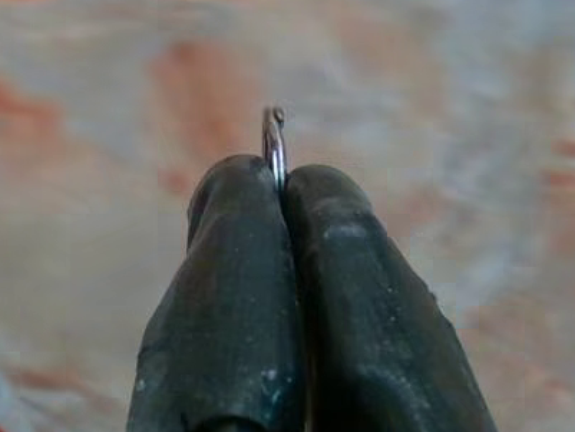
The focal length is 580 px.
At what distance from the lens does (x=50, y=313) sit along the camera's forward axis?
9.60 inches

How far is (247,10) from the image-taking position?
195mm

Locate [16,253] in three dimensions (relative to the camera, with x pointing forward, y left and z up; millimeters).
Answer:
(222, 108, -15)

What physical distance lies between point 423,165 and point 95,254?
0.475 ft

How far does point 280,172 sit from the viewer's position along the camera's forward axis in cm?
9.6

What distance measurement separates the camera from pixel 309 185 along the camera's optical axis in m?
0.084

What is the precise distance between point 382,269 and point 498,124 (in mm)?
209

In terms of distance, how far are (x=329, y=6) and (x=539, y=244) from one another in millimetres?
180

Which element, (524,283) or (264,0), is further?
(524,283)

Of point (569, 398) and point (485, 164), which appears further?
point (569, 398)

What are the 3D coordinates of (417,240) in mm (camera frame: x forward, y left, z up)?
(279, -61, -11)

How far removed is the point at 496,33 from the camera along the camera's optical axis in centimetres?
22.8

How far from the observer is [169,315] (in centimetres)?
6.1

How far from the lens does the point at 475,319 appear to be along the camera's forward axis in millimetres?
327

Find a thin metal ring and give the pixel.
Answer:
(274,139)

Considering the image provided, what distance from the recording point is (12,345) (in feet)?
0.815

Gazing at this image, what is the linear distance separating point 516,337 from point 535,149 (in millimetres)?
131

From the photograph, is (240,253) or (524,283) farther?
(524,283)
